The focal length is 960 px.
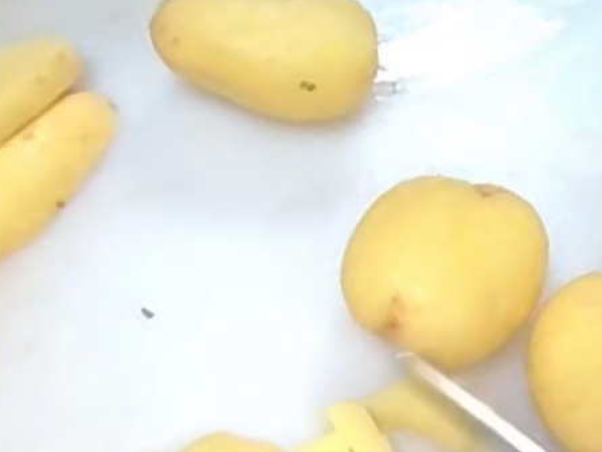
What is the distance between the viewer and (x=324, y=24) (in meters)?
0.551

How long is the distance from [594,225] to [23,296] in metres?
0.335

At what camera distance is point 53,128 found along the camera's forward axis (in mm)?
570

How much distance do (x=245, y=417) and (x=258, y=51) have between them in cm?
19.8

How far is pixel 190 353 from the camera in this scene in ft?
1.706

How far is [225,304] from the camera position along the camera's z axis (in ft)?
1.745

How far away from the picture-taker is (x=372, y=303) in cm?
46.7

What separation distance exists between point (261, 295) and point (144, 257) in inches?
2.68

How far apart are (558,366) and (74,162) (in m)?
0.296

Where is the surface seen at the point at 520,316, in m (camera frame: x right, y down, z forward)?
(0.112, 0.047, 0.485)

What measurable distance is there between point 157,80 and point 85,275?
0.137 m

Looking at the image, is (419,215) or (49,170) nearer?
(419,215)

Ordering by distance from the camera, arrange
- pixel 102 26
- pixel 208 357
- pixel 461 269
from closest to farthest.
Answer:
1. pixel 461 269
2. pixel 208 357
3. pixel 102 26

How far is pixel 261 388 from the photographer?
1.674 feet

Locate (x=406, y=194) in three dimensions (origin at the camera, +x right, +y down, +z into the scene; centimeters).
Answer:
(5.6, -1.7, 50.5)

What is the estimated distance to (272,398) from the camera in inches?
19.97

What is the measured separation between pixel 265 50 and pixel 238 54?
0.049 feet

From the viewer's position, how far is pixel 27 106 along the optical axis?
56.3 centimetres

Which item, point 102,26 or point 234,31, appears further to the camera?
point 102,26

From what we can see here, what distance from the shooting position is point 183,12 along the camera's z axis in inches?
21.62

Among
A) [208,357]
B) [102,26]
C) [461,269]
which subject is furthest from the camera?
[102,26]

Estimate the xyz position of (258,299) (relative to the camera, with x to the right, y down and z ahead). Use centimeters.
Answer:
(-2.2, 4.0, 53.3)
